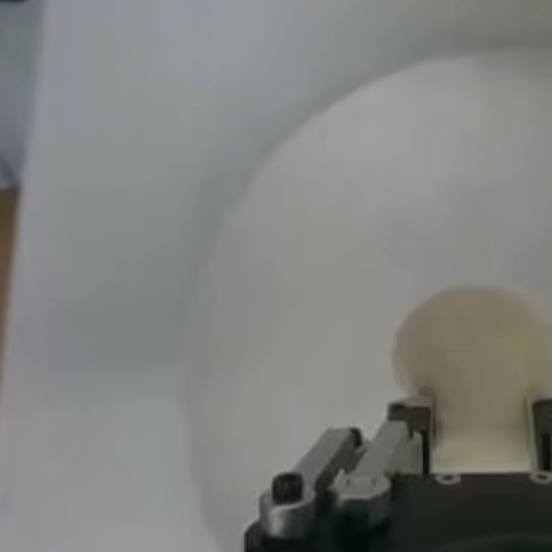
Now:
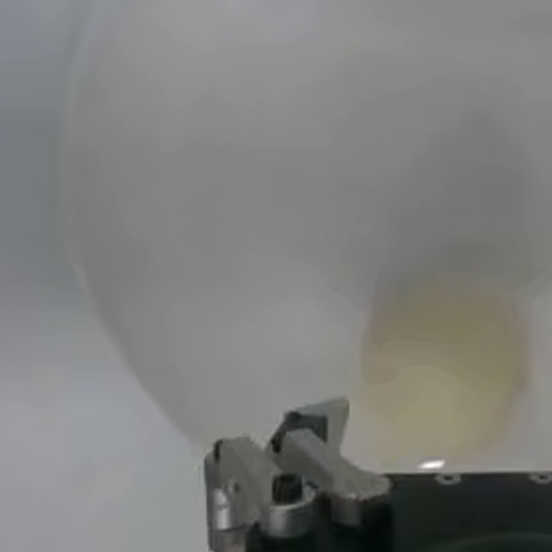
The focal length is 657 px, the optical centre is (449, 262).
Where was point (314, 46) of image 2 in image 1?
[412, 252]
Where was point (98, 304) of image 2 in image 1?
[196, 484]
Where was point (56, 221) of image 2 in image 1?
[165, 400]
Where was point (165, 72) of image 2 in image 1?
[277, 275]
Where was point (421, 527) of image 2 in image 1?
on the gripper
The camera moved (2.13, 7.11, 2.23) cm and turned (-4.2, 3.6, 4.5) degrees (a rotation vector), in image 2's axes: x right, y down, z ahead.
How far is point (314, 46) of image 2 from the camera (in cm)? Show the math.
In image 1: (412, 252)
Lens distortion: small
Without the rotation = (412, 252) rotated by (4.2, -3.6, -4.5) degrees = (368, 208)
Shift in y = 208 - 46 = 162 px
Pixels from centre = 208 - 262 = -54 px
Depth = (focal length × move down - pixels from centre × move ahead) / shift = (657 × 7.11 - (-54) × 2.23) / 162 = (4671.27 - (-120.42)) / 162 = 4791.69 / 162 = 29.6 cm
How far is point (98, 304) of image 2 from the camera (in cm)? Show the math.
In image 1: (196, 484)
Lens distortion: small
Without the rotation = (196, 484) rotated by (4.2, -3.6, -4.5) degrees = (170, 457)
Shift in y = 457 - 304 = 153 px
Pixels from centre = 457 - 262 = 195 px
Depth = (focal length × move down - pixels from centre × move ahead) / shift = (657 × 7.11 - 195 × 2.23) / 153 = (4671.27 - 434.85) / 153 = 4236.42 / 153 = 27.7 cm
